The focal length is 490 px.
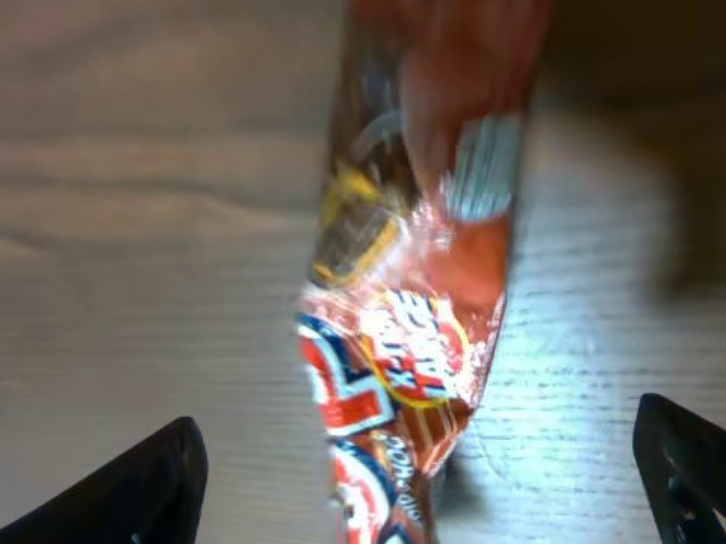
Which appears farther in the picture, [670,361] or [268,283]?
[268,283]

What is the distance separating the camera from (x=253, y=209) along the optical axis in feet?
0.433

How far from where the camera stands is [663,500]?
8.1cm

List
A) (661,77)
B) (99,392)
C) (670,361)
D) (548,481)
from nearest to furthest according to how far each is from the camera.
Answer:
(661,77) < (670,361) < (548,481) < (99,392)

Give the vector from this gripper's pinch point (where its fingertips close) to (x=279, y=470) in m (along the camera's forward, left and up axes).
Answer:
(0.081, 0.037, -0.036)

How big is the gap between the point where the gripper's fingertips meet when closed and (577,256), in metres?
0.057

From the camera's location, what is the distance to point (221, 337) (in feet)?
0.513

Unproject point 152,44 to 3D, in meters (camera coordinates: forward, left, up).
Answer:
(0.122, 0.051, 0.055)

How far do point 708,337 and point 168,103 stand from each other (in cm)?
14.1

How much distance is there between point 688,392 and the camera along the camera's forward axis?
11.2cm

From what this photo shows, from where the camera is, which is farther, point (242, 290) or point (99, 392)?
point (99, 392)

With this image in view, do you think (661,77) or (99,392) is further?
(99,392)

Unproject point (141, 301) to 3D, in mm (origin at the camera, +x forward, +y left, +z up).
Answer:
(162, 70, -9)

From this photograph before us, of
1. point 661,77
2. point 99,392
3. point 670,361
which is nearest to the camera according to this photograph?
point 661,77

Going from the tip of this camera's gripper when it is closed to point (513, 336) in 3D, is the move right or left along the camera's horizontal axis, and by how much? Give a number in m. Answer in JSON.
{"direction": "right", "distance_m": 0.030}

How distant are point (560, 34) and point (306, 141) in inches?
2.36

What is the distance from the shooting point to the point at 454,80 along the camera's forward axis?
0.089 m

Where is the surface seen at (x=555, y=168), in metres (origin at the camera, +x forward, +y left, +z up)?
(0.101, -0.041, 0.022)

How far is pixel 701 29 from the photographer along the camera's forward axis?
83 millimetres

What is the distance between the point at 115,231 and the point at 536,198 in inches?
4.77

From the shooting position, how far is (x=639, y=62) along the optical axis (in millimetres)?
88

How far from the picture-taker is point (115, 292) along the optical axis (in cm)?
16.4

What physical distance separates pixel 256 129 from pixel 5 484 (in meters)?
0.235

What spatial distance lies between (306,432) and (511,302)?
0.084 meters

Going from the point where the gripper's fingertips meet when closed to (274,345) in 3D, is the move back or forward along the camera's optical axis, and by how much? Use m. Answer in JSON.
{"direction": "forward", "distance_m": 0.056}

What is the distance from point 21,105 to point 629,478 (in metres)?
0.197

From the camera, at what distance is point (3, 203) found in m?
0.163
